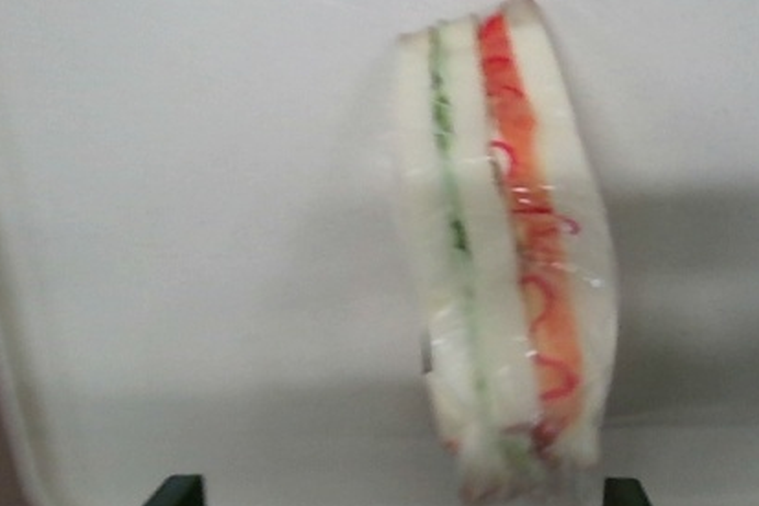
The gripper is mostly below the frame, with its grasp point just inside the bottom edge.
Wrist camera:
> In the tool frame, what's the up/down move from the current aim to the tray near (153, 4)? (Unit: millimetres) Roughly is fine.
124 up
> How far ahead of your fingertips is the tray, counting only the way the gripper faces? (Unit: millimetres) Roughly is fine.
94
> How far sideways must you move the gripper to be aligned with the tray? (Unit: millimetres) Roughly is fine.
90 left
